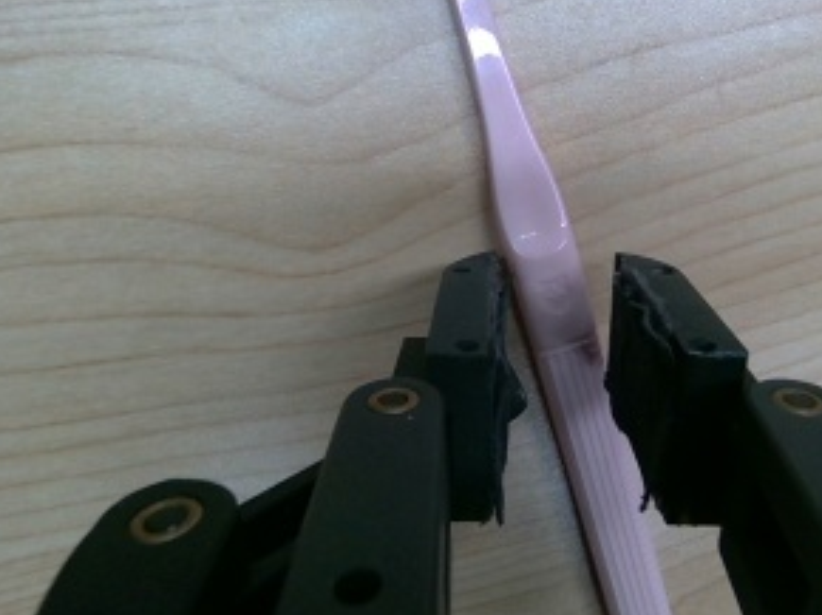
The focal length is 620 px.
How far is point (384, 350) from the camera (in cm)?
11.3
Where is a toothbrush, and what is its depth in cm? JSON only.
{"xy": [539, 247], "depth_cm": 9.9}
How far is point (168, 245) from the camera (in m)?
0.104
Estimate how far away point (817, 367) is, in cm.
12.5
